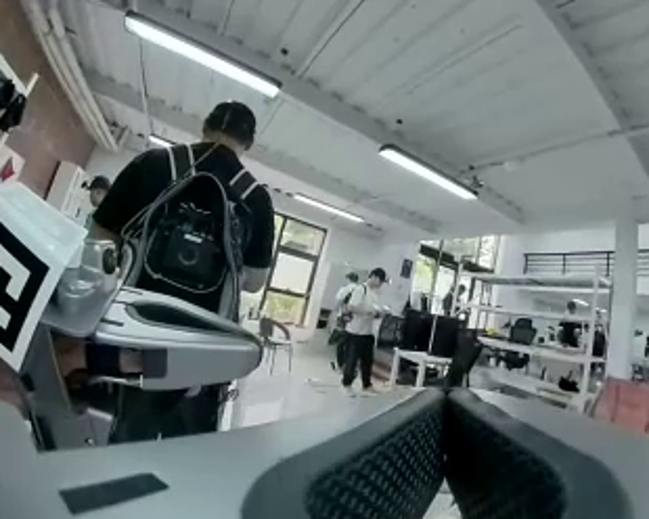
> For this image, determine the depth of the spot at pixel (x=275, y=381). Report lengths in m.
Relative to the camera, the spot at pixel (x=275, y=381) sits at a depth of 4.264 metres.
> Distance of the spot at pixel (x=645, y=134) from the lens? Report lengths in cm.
From the viewpoint of this photo, the spot at pixel (x=645, y=134) is 151.1 centimetres away.
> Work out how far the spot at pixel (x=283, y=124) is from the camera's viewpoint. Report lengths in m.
The z-distance from the camera to the spot at pixel (x=283, y=124) is 3.733 metres.
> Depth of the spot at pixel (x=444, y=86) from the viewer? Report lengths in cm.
The z-distance from the camera to the spot at pixel (x=444, y=86) is 212.6 centimetres.
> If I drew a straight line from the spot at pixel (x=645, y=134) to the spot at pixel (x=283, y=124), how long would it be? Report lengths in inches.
In the real scene, the spot at pixel (x=645, y=134) and the spot at pixel (x=283, y=124) are separated by 146.7 inches, point to point.
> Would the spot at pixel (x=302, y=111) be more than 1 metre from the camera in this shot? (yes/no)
yes
